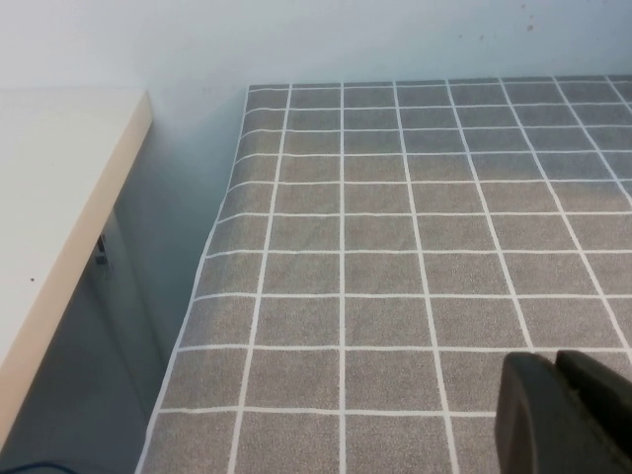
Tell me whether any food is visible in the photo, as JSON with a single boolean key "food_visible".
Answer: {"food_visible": false}
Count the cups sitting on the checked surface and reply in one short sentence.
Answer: There are no cups on the checked surface.
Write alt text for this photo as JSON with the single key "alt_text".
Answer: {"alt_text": "A grey surface with a grid of white lines, with a pale tabletop to the left and part of a dark gripper at the lower right."}
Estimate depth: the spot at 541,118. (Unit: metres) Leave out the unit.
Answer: 0.519
